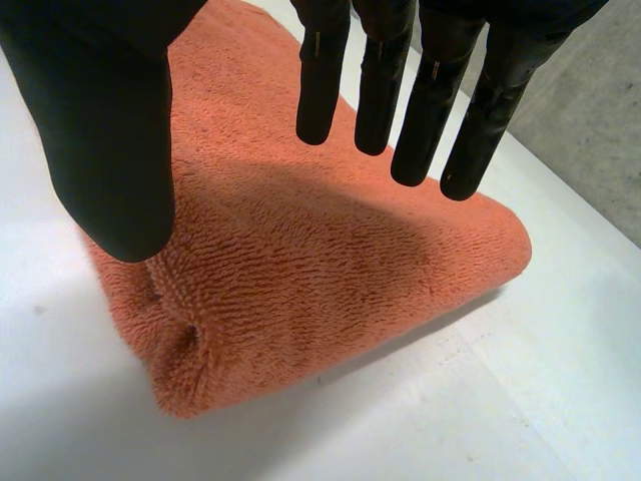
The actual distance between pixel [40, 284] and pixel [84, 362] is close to 32 mm.
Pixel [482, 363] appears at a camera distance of 207 mm.
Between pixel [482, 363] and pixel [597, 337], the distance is 150 mm.
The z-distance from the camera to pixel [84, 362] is 118 mm.
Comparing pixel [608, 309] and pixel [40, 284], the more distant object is pixel [608, 309].
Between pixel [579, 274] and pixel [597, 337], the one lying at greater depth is pixel [579, 274].
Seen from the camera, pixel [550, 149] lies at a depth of 655 mm.
